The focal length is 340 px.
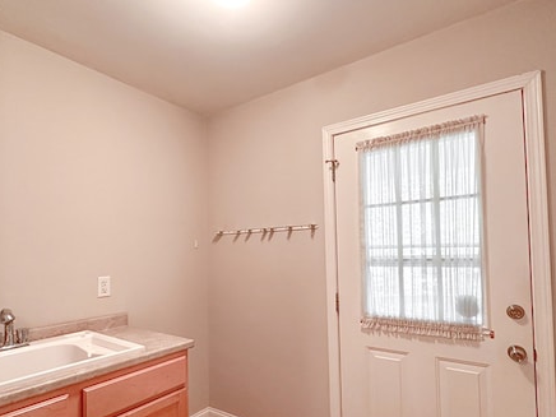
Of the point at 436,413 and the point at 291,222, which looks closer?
the point at 436,413

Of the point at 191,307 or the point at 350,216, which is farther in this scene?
the point at 191,307

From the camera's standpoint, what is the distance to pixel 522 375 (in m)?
1.46

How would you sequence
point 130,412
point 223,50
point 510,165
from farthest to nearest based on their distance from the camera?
point 223,50
point 510,165
point 130,412

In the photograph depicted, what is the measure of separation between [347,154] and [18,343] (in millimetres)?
2004

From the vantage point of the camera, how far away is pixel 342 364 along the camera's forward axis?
1937mm

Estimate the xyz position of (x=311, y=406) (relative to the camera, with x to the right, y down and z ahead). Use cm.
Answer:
(22, 127, 203)

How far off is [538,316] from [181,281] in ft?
7.02

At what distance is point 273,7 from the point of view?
1661mm

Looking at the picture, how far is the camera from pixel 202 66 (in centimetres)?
213

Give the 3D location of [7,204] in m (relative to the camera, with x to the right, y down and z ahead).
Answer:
(-1.37, -0.01, 1.67)

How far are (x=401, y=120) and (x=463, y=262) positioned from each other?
2.68ft

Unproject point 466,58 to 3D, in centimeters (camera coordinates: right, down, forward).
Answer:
(93, -73, 178)

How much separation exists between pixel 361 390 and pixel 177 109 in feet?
7.67

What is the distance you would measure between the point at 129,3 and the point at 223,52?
536 millimetres

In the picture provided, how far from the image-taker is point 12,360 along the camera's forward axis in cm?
146

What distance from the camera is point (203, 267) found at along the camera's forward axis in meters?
2.67

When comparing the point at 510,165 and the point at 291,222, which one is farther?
the point at 291,222

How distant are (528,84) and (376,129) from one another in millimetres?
686

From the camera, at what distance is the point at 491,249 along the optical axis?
1585mm

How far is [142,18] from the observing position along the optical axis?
1.70 m

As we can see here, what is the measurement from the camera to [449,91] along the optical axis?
70.8 inches

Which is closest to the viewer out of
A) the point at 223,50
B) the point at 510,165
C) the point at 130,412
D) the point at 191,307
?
the point at 130,412
